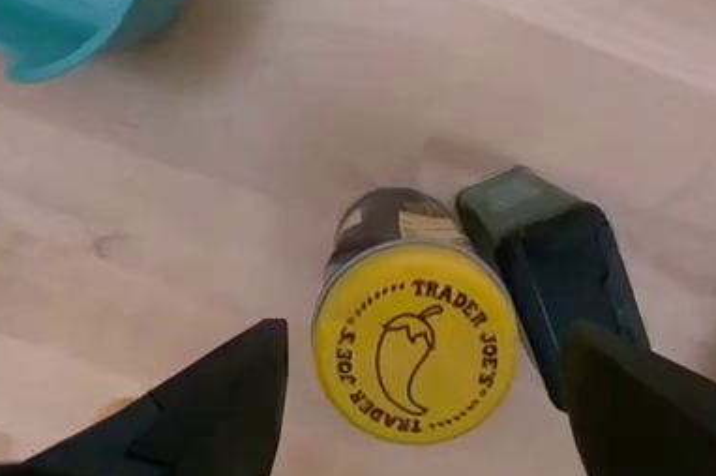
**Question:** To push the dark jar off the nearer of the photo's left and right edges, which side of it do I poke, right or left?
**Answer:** left

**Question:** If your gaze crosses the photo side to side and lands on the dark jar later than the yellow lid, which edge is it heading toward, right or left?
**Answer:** right

